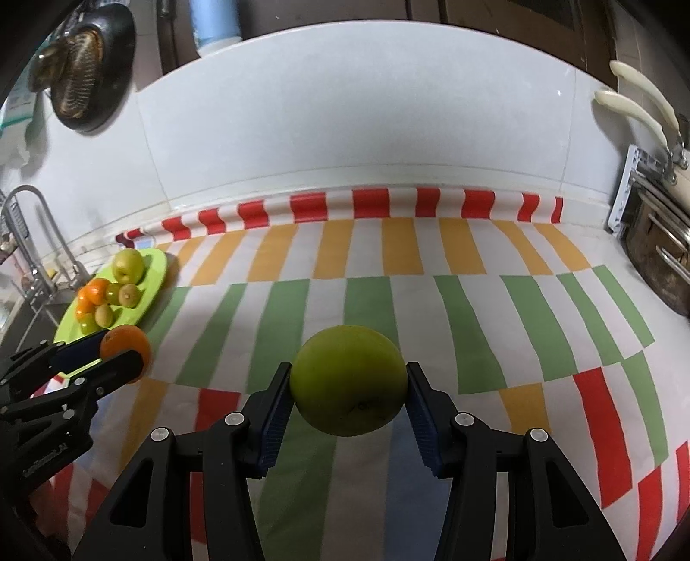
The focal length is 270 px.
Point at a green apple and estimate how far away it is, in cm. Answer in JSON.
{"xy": [348, 374], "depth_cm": 9.1}
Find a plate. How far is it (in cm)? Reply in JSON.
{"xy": [133, 314], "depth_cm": 21.5}
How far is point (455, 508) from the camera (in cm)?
4.2
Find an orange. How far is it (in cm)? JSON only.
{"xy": [123, 338], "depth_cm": 12.0}
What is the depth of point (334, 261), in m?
0.257
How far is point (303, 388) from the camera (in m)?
0.096
